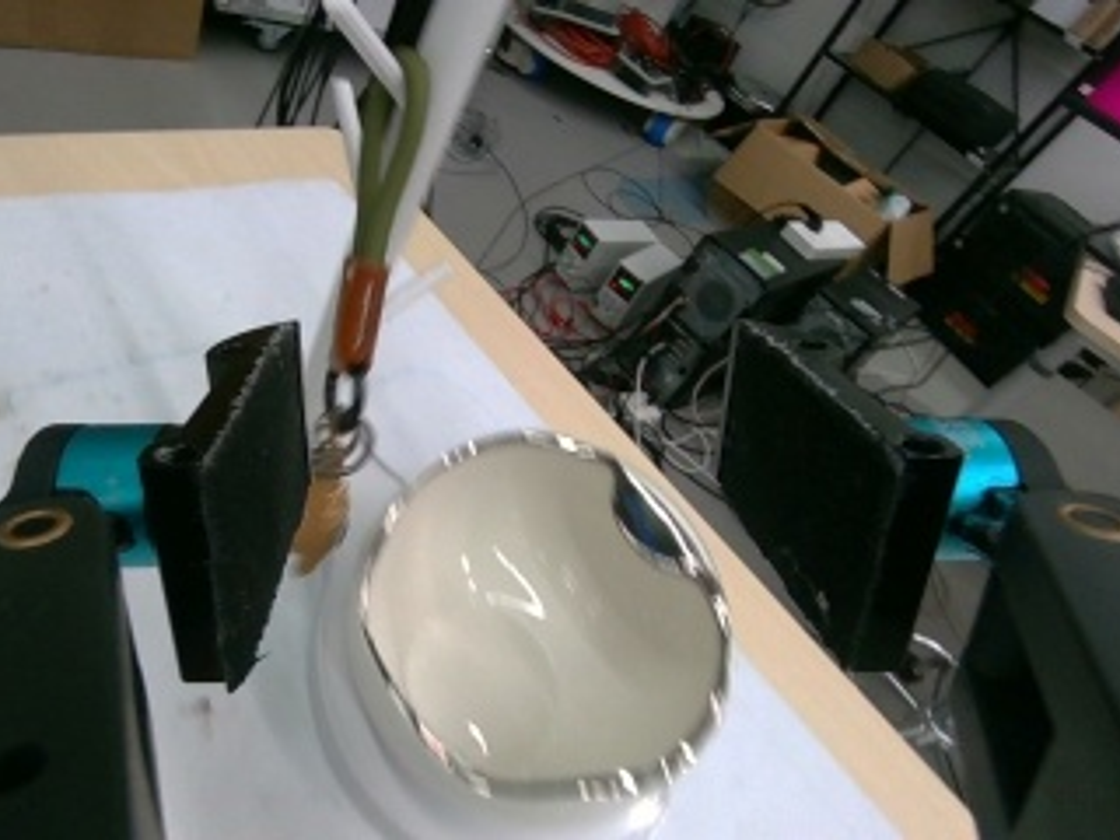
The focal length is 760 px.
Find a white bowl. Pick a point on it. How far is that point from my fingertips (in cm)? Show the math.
Where the fingertips would meet: pixel (514, 463), depth ≈ 11.2 cm
White bowl: pixel (544, 614), depth ≈ 32.5 cm
Ahead = object depth - fingertip depth = 32.5 - 11.2 = 21.3 cm
Right of the fingertips ≈ 3.0 cm
Down from the fingertips ≈ 7.7 cm
Total distance = √(ahead² + right² + down²) = √(21.3² + 3.0² + 7.7²) = 22.8 cm
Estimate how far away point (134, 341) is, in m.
0.381
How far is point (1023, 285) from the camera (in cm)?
215.2
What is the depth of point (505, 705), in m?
0.309
